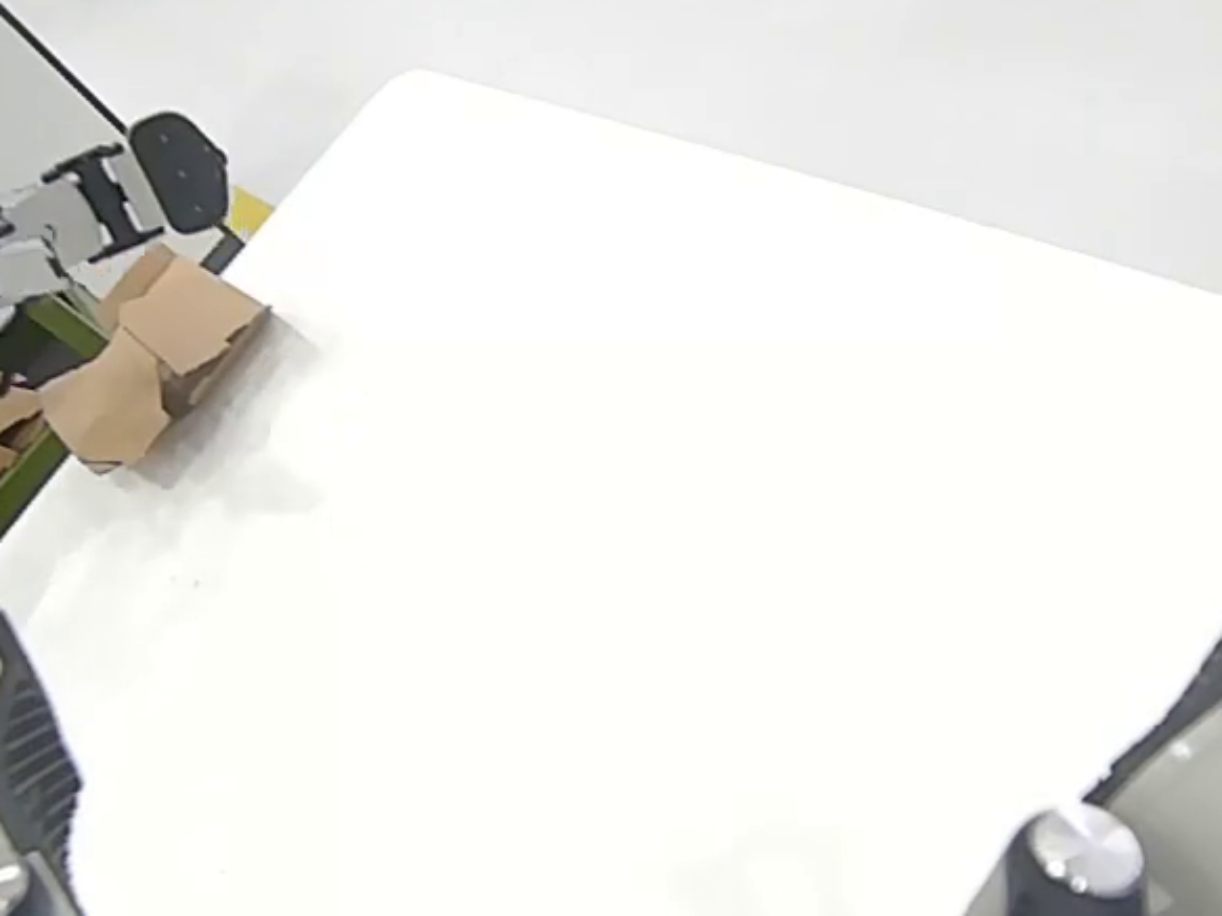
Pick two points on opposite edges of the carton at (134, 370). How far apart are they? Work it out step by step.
True span ≈ 14.0 cm
Edge pixels: (70, 452), (210, 274)
Apparent span = √((210 − 70)² + (452 − 274)²) = 226 px
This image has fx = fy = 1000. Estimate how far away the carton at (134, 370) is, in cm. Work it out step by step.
Depth = focal length × true span / apparent span = 1000 × 14.0 / 226 = 61.9 cm
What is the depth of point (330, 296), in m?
0.628
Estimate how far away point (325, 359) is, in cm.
59.6
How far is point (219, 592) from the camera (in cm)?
54.0
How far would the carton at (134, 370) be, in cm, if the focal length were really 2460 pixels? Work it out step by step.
Depth = focal length × true span / apparent span = 2460 × 14.0 / 226 = 152.4 cm
